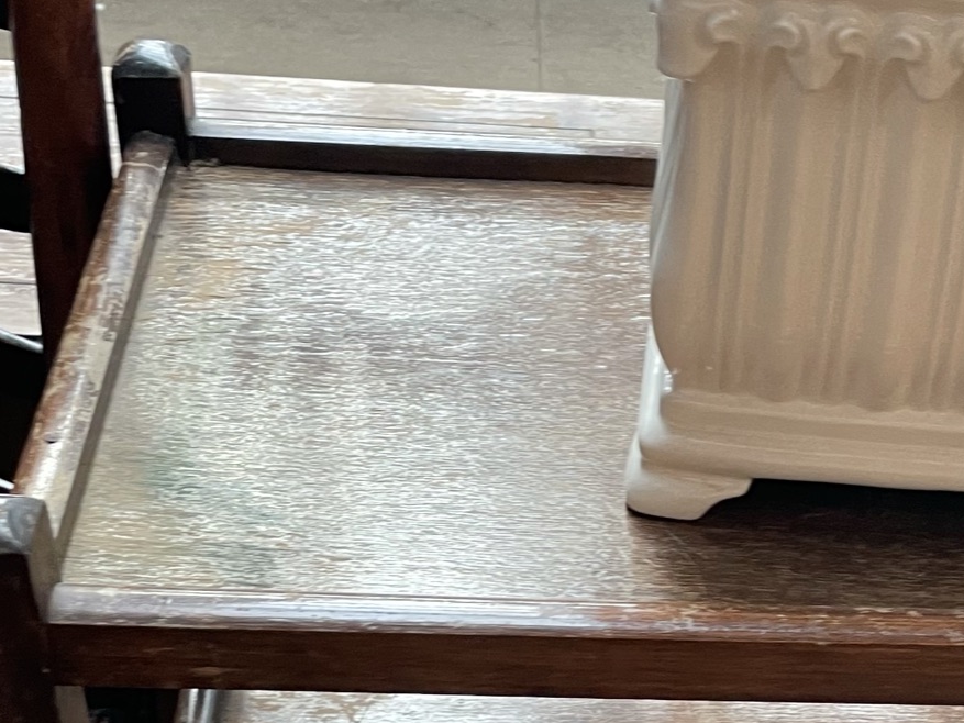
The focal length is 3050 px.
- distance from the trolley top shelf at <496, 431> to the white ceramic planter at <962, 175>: 22.9 cm
